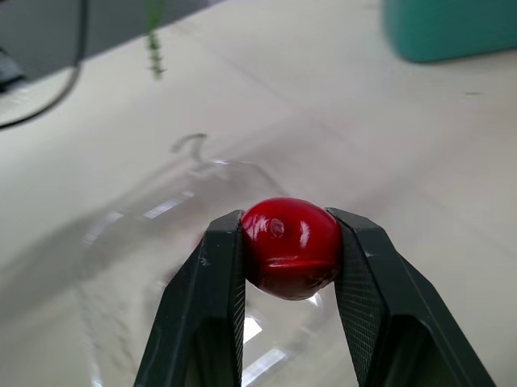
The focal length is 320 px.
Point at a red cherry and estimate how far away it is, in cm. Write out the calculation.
Location: (292, 237)
Endpoints: (291, 198), (291, 299)
Apparent span = 299 - 198 = 101 px
Real span ≈ 2.7 cm
Depth = focal length · real span / apparent span = 320 · 2.7 / 101 = 8.6 cm
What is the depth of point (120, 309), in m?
0.269
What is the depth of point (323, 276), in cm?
8.0
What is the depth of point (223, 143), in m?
0.383
